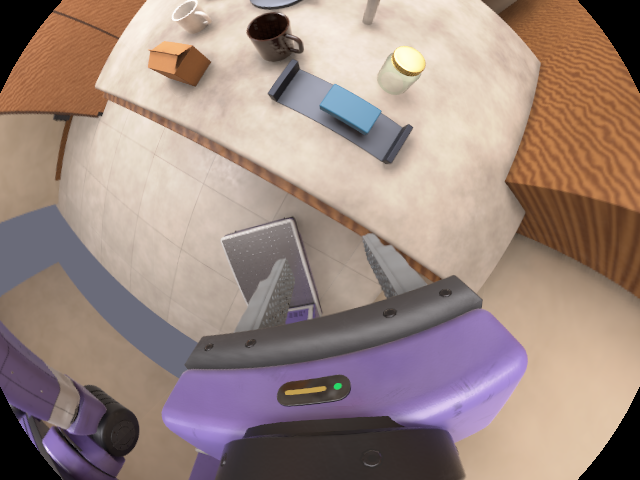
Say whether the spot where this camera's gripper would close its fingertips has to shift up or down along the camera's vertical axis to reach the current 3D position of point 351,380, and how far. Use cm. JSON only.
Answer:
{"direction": "down", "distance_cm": 1.7}

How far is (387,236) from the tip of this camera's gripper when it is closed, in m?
0.34

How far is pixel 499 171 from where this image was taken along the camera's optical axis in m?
0.43

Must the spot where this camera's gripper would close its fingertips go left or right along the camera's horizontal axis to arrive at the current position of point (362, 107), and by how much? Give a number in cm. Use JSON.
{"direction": "right", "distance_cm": 7.6}

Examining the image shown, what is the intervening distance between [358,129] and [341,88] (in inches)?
3.62

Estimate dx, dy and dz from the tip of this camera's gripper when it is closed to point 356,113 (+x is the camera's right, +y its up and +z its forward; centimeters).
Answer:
(6.4, 26.0, 17.0)

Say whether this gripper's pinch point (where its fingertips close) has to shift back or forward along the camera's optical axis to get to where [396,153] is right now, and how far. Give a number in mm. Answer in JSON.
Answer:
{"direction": "forward", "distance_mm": 208}

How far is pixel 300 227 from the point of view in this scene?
56.85 inches

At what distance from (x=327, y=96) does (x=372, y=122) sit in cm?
10.1

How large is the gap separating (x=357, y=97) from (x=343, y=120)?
5.7 centimetres

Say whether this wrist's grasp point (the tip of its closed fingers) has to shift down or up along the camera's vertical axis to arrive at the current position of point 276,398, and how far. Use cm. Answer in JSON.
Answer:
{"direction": "down", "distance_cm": 2.4}

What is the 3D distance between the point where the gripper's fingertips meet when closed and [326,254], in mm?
1317

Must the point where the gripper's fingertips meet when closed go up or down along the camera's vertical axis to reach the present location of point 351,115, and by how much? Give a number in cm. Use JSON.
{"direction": "up", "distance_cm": 25.6}

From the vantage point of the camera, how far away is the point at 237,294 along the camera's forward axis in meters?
1.62

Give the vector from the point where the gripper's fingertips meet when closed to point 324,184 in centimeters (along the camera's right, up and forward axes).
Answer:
(0.3, 13.9, 27.2)

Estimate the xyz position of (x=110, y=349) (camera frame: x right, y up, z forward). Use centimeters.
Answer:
(-297.8, -155.7, 165.0)

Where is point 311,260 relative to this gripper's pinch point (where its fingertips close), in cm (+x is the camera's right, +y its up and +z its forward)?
(-6.7, -13.0, 132.9)

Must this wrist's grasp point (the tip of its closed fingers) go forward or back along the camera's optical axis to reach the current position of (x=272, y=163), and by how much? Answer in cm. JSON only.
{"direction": "forward", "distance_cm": 25.9}

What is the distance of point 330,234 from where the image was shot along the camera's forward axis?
1455mm

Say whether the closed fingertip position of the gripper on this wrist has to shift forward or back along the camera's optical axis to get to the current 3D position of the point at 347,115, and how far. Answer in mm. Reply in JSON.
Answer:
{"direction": "forward", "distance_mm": 171}
